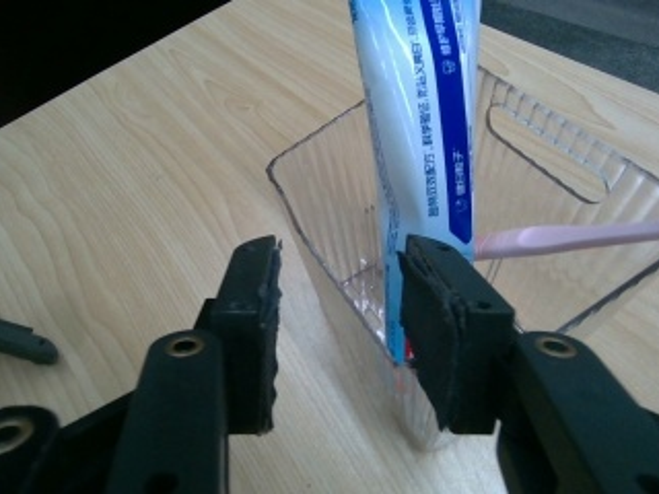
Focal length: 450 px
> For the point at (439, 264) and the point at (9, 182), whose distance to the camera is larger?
point at (9, 182)
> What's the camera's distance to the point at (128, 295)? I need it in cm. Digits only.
27.4
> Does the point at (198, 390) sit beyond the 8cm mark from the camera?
no
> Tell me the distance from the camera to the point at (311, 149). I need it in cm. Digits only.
18.1
